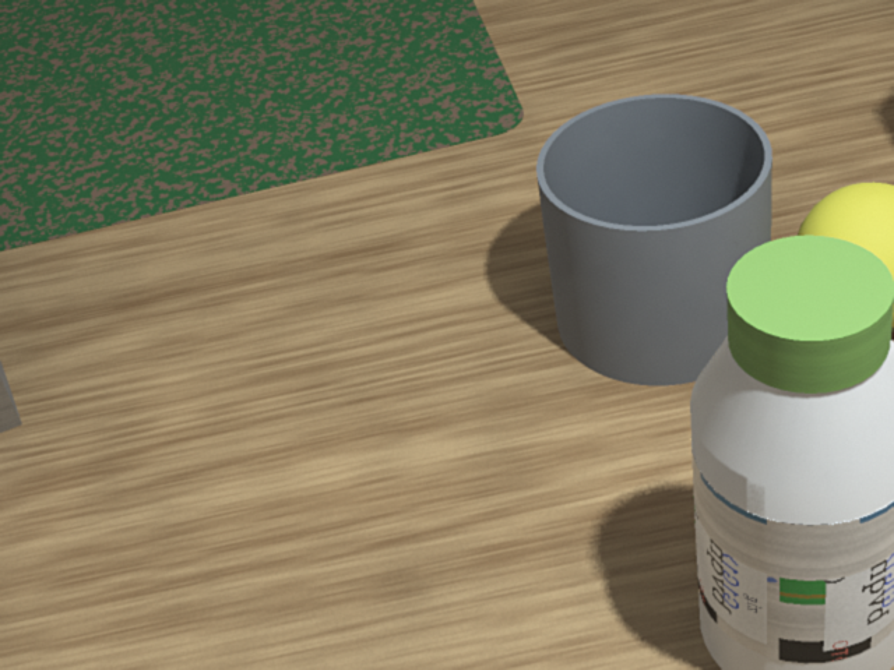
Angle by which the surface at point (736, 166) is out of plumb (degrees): 0
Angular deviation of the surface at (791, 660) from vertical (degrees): 1
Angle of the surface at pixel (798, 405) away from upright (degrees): 26
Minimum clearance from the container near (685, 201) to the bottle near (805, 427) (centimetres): 5.9
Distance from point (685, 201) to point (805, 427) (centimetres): 16.6
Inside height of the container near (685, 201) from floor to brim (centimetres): 5.0
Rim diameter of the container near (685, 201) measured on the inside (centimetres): 5.7
